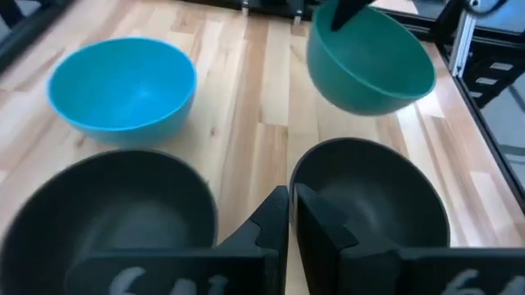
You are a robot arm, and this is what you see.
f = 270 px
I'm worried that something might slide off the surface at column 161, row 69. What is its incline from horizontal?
59 deg
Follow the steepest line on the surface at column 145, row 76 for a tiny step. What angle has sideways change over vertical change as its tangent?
34 deg
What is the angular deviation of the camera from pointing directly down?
36 deg
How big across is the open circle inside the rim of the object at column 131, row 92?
6 inches
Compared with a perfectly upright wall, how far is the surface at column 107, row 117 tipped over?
58 deg
